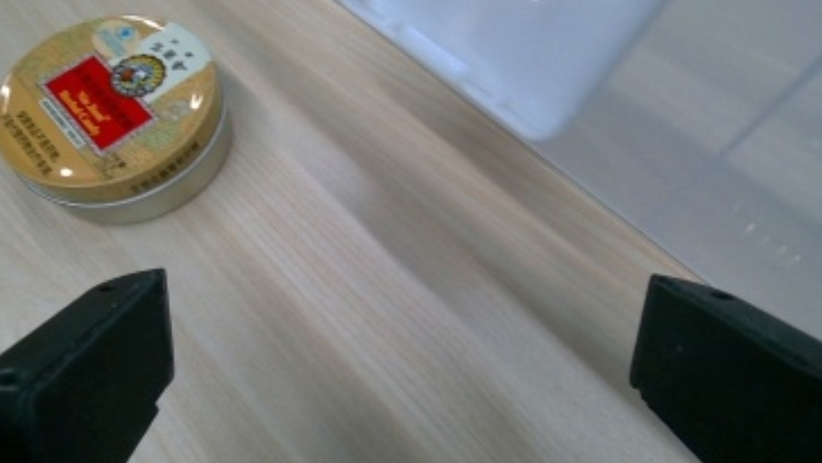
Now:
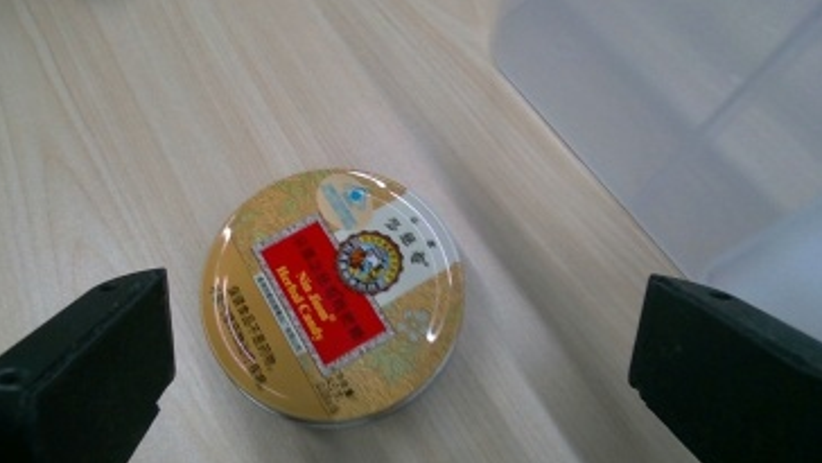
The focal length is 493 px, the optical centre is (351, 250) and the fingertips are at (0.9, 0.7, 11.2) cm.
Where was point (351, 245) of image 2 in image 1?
[122, 67]
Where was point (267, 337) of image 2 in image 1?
[51, 140]
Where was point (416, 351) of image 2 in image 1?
[177, 126]
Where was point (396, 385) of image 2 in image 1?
[160, 152]
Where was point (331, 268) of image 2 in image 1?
[106, 85]
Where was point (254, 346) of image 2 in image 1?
[40, 148]
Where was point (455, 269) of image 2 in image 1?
[208, 68]
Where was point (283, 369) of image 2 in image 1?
[66, 159]
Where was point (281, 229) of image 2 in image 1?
[62, 66]
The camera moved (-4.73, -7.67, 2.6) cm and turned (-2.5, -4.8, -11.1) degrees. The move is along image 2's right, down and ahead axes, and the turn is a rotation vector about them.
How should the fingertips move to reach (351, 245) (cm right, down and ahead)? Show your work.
In image 1: (122, 67)
Lens distortion: small
Without the rotation = (122, 67) rotated by (2.5, 4.8, 11.1) degrees = (207, 12)
Disparity in y = 12 - 245 = -233 px
Pixels from centre = 12 - 250 = -238 px
Depth = (focal length × move down - pixels from centre × move ahead) / disparity = (493 × (-7.67) - (-238) × 2.6) / (-233) = (-3781.31 - (-618.8)) / (-233) = -3162.51 / (-233) = 13.6 cm
Right of the camera = (x - centre x) × depth / focal length = (351 - 351) × 13.6 / 493 = 0.0 cm
Down from the camera = (y - centre y) × depth / focal length = (245 - 250) × 13.6 / 493 = -0.1 cm
From the fingertips = (right, down, depth) - fingertips = (0.0, -0.1, 13.6) - (0.9, 0.7, 11.2) = (-0.9, -0.8, 2.4) cm
Between the fingers? no
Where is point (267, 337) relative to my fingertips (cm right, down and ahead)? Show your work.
In image 1: (51, 140)
Lens distortion: small
Without the rotation = (51, 140) rotated by (2.5, 4.8, 11.1) degrees = (129, 72)
Disparity in y = 72 - 337 = -265 px
Pixels from centre = 72 - 250 = -178 px
Depth = (focal length × move down - pixels from centre × move ahead) / disparity = (493 × (-7.67) - (-178) × 2.6) / (-265) = (-3781.31 - (-462.8)) / (-265) = -3318.51 / (-265) = 12.5 cm
Right of the camera = (x - centre x) × depth / focal length = (267 - 351) × 12.5 / 493 = -2.1 cm
Down from the camera = (y - centre y) × depth / focal length = (337 - 250) × 12.5 / 493 = 2.2 cm
From the fingertips = (right, down, depth) - fingertips = (-2.1, 2.2, 12.5) - (0.9, 0.7, 11.2) = (-3.0, 1.5, 1.3) cm
Between the fingers? no
